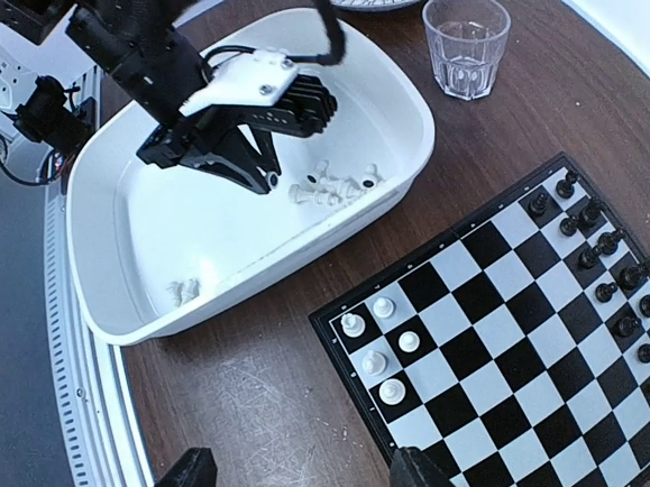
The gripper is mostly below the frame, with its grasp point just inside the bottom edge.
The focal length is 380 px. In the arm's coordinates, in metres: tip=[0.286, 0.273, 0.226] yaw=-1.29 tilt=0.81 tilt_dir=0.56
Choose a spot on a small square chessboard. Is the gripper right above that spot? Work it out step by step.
Small square chessboard: pixel (521, 395)
Where the gripper would land: (377, 424)
Error right in the image ≈ 0.113 m
Error up in the image ≈ 0.010 m
Image right, in the arm's axes = (cos(yaw), sin(yaw)) = (cos(-1.29), sin(-1.29)) = (0.277, -0.961)
Image up, in the arm's axes = (-sin(yaw), cos(yaw)) = (0.961, 0.277)
Move = error right * image right + error up * image up = 0.113 * (0.277, -0.961) + 0.010 * (0.961, 0.277) = (0.041, -0.106) m
New position = tip + move = (0.286, 0.273) + (0.041, -0.106) = (0.327, 0.167) m
Length of the move = sqrt(0.041^2 + (-0.106)^2) = 0.114 m
Lined up (within 0.02 m)? 0.114 >= 0.02, so no
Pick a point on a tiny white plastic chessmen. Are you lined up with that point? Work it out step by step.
Tiny white plastic chessmen: pixel (351, 322)
Where the gripper would land: (377, 424)
Error right in the image ≈ -0.012 m
Error up in the image ≈ 0.076 m
Image right, in the arm's axes = (cos(yaw), sin(yaw)) = (cos(-1.29), sin(-1.29)) = (0.277, -0.961)
Image up, in the arm's axes = (-sin(yaw), cos(yaw)) = (0.961, 0.277)
Move = error right * image right + error up * image up = -0.012 * (0.277, -0.961) + 0.076 * (0.961, 0.277) = (0.070, 0.033) m
New position = tip + move = (0.286, 0.273) + (0.070, 0.033) = (0.356, 0.306) m
Length of the move = sqrt(0.070^2 + 0.033^2) = 0.077 m
Lined up (within 0.02 m)? 0.077 >= 0.02, so no
